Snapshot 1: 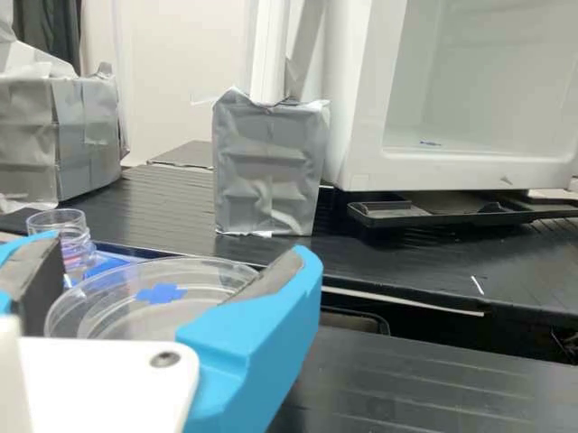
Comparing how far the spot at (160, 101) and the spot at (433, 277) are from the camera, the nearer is the spot at (433, 277).
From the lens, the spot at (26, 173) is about 377 mm away.
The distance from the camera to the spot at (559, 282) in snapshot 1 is 305 mm.
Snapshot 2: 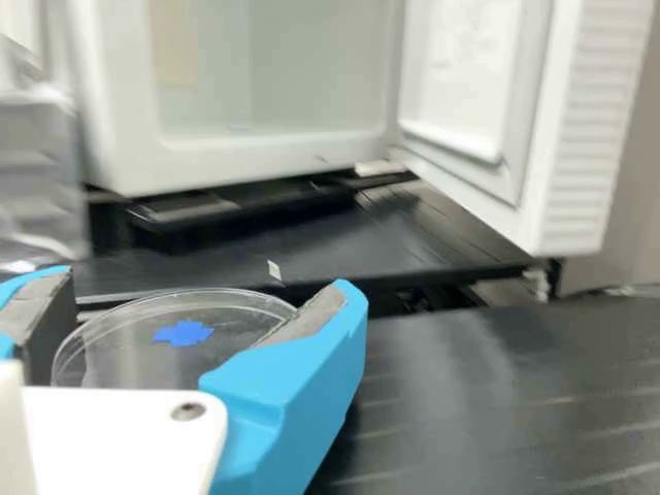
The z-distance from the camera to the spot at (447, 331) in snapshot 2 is 217 mm.
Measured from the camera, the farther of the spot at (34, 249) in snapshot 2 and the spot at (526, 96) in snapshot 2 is the spot at (34, 249) in snapshot 2.
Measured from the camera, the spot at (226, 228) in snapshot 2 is 390 mm away.
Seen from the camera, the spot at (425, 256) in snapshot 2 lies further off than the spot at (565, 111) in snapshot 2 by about 116 mm.
